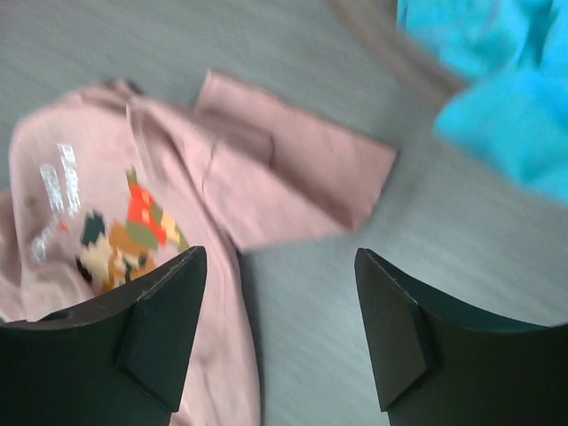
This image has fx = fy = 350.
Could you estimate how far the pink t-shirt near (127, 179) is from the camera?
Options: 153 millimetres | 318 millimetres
318 millimetres
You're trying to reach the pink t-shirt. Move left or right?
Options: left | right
left
